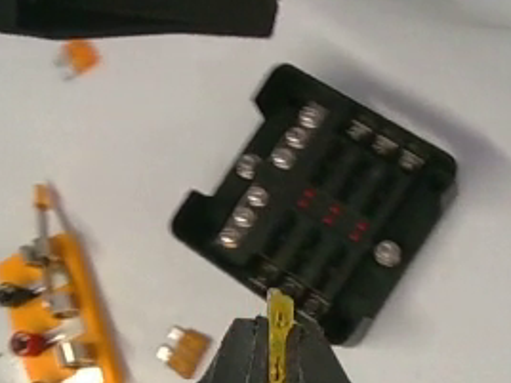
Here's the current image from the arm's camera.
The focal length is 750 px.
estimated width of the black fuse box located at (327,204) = 8.4 centimetres
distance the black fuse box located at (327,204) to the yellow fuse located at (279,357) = 18.0 centimetres
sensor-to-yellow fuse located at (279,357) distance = 12.2 centimetres
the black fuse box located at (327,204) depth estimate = 29.8 centimetres
